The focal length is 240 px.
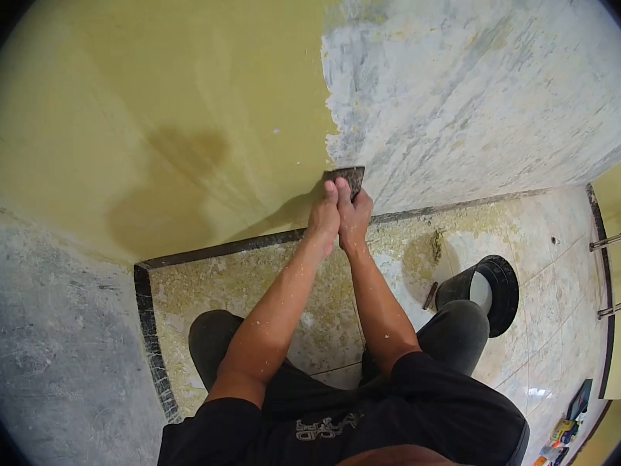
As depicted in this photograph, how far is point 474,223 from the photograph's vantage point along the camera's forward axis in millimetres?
799

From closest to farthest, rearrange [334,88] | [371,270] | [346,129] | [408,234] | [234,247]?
[334,88]
[346,129]
[371,270]
[234,247]
[408,234]

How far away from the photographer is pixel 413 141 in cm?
33.8

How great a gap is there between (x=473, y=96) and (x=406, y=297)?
2.112ft

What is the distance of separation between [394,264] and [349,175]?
0.456m

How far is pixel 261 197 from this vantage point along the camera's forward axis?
0.434 m

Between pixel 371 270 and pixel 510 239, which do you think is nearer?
pixel 371 270

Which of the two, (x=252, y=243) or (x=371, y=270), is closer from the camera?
(x=371, y=270)

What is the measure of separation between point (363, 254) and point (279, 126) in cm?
25.0

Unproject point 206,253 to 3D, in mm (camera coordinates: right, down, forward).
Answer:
(-322, 63, 689)

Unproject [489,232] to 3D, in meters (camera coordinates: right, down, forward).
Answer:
(0.754, -0.002, 0.801)

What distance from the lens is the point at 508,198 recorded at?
2.741 ft

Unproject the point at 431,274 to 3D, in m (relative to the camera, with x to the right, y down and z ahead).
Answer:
(0.420, 0.144, 0.745)

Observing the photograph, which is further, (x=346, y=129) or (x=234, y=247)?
(x=234, y=247)

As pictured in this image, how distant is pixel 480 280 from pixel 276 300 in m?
0.672

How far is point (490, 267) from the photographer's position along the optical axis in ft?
1.909

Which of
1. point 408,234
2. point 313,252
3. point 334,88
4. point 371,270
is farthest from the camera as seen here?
point 408,234

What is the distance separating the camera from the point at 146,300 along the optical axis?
0.639m

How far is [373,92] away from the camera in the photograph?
0.229 metres

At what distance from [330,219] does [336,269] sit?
398mm

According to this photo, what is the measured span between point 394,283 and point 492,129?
55.9 centimetres

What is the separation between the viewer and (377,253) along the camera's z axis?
75.8cm

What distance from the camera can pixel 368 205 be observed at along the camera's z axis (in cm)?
40.4
